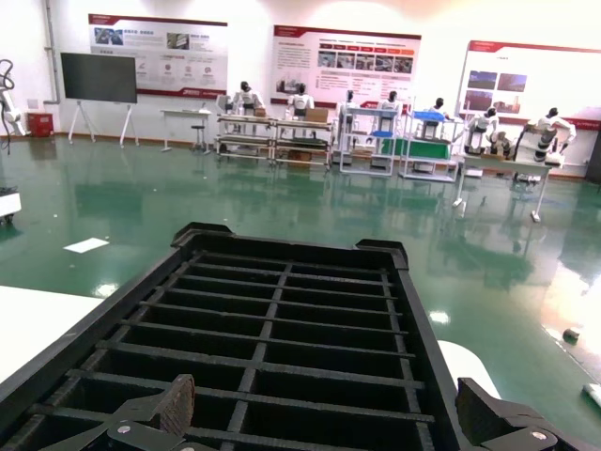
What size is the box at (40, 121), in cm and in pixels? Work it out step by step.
Real span ≈ 40.3 cm
Edge pixels: (40, 113), (40, 136)
Apparent span = 136 - 113 = 23 px
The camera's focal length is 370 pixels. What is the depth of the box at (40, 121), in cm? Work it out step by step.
Depth = focal length · real span / apparent span = 370 · 40.3 / 23 = 648.3 cm
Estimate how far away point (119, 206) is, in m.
3.52
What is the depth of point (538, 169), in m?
4.00
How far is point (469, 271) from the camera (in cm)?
277.8
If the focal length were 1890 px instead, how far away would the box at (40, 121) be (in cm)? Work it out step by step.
Depth = focal length · real span / apparent span = 1890 · 40.3 / 23 = 3311.6 cm
